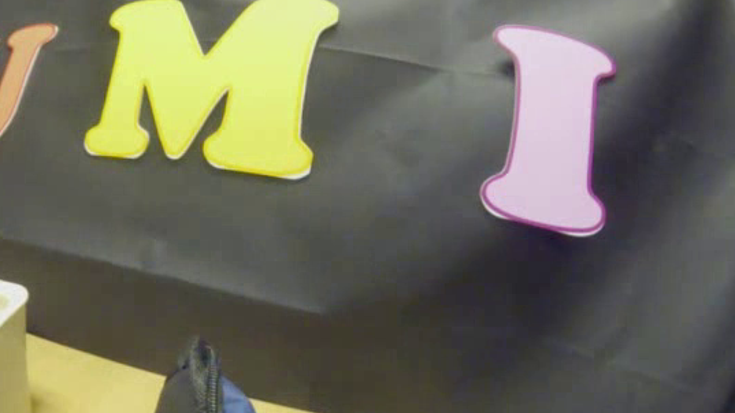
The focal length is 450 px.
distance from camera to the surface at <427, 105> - 55.9cm
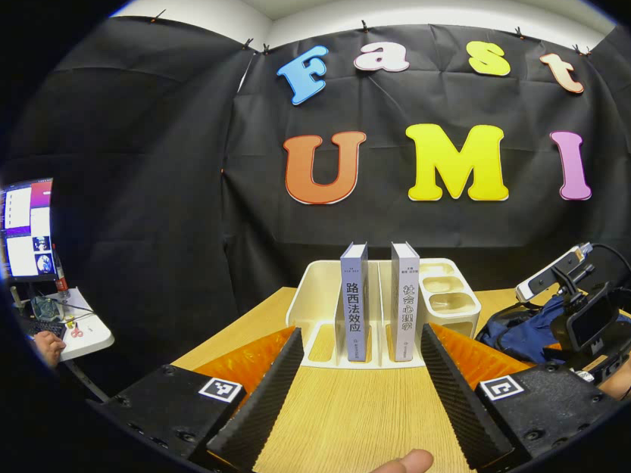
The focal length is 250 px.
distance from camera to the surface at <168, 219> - 72.2cm
